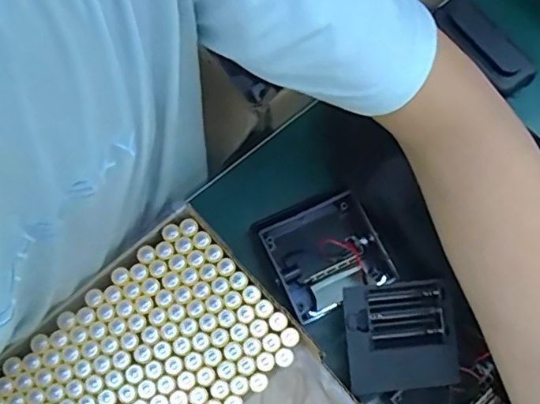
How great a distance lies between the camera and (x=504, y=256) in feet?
1.094

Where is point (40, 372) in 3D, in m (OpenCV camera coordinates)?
(-0.167, 0.125, 0.407)

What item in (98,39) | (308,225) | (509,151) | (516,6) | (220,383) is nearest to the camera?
(98,39)

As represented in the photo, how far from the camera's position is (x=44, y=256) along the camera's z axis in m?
0.319

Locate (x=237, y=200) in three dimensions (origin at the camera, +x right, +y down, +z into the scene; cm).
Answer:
(-3.1, -0.1, 53.1)

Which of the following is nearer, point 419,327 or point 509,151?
point 509,151

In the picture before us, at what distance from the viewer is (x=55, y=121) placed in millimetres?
258

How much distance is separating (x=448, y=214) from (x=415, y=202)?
51 mm

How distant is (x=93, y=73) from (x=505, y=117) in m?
0.242

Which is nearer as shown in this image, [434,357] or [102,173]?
[102,173]

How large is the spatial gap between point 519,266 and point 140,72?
0.241 m

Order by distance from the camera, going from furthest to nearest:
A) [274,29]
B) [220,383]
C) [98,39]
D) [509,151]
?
[220,383], [509,151], [274,29], [98,39]

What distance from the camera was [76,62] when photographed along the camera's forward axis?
25.2cm

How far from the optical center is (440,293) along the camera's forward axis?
418 millimetres

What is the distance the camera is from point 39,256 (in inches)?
12.37

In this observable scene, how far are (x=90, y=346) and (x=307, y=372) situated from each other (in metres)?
0.170

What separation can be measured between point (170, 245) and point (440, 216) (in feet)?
0.660

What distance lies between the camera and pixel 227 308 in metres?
0.418

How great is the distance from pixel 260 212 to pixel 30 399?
0.794 ft

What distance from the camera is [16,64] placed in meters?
0.225

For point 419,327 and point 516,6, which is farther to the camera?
point 516,6

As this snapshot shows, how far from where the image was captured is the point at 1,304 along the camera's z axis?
292 millimetres

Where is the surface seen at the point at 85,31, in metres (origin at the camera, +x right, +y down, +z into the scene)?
(-0.082, -0.076, 0.248)
